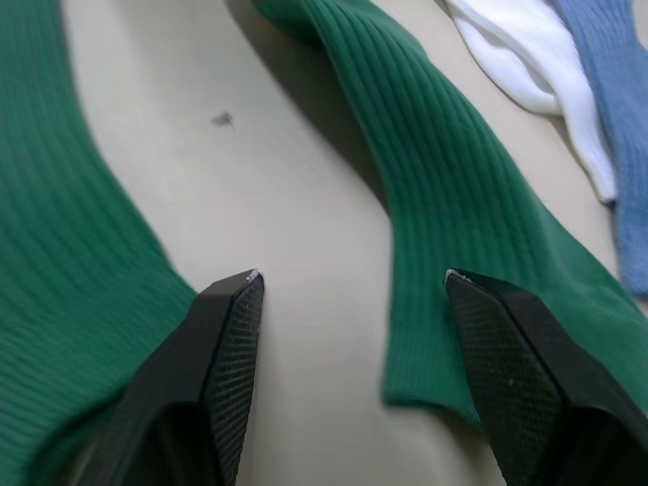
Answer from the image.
Looking through the camera, the surface at (398, 236) is about 12cm away.
From where the picture was taken, the surface at (400, 231) is about 12cm away.
Taking depth into account, the surface at (398, 236) and the surface at (279, 146) are 5cm apart.
